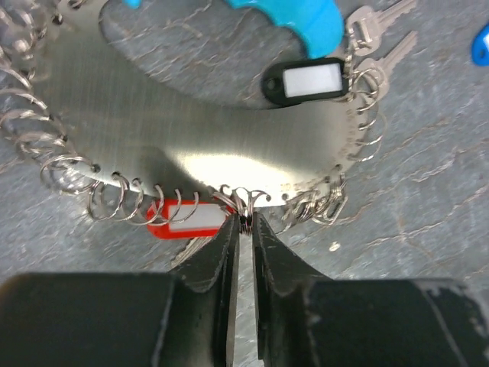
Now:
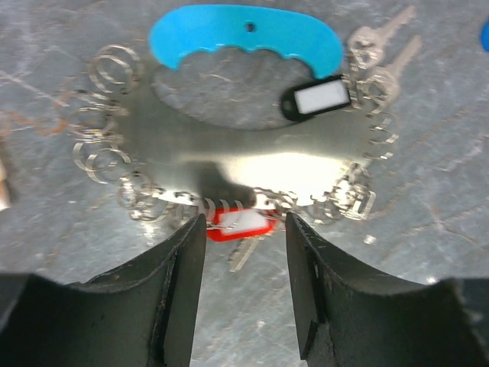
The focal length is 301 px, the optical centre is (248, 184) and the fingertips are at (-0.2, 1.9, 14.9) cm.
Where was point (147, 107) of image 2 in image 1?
[88, 50]
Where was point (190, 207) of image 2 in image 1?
[131, 193]
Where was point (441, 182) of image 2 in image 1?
[411, 193]
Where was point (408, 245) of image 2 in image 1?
[370, 256]
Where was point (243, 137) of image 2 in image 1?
[211, 113]
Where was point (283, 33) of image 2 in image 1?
out of view
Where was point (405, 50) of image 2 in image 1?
[401, 44]
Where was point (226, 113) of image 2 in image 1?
[193, 78]
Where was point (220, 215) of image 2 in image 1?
[170, 207]
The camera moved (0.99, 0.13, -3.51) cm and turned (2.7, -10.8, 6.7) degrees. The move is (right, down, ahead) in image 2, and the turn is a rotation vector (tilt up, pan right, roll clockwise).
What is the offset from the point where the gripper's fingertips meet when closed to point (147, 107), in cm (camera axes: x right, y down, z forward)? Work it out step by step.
Same point in image 1: (88, 50)
Lens distortion: small
With the camera's turn undone = (88, 50) rotated by (-2.7, 10.8, -6.7) degrees = (145, 91)
Disparity in y = 91 - 107 = -16 px
Pixels from centre = 91 - 184 = -93 px
Depth = (focal length · move down - pixels from centre · move ahead) / disparity = (301 · 0.13 - (-93) · (-3.51)) / (-16) = (39.13 - 326.43) / (-16) = -287.3 / (-16) = 18.0 cm
Right of the camera = (x - centre x) · depth / focal length = (147 - 248) · 18.0 / 301 = -6.0 cm
Down from the camera = (y - centre y) · depth / focal length = (107 - 184) · 18.0 / 301 = -4.6 cm
From the fingertips = (right, down, depth) - fingertips = (-6.0, -4.6, 18.0) - (-0.2, 1.9, 14.9) = (-5.8, -6.5, 3.1) cm
Between the fingers? no
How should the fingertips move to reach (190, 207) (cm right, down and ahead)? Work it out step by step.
Same point in image 1: (131, 193)
Lens distortion: small
With the camera's turn undone = (131, 193) rotated by (-2.7, 10.8, -6.7) degrees = (195, 216)
Disparity in y = 216 - 207 = 9 px, too small to triangulate
Depth by eye ≈ 19.1 cm
Right of the camera = (x - centre x) · depth / focal length = (190 - 248) · 19.1 / 301 = -3.7 cm
Down from the camera = (y - centre y) · depth / focal length = (207 - 184) · 19.1 / 301 = 1.5 cm
From the fingertips = (right, down, depth) - fingertips = (-3.7, 1.5, 19.1) - (-0.2, 1.9, 14.9) = (-3.5, -0.4, 4.2) cm
Between the fingers? no
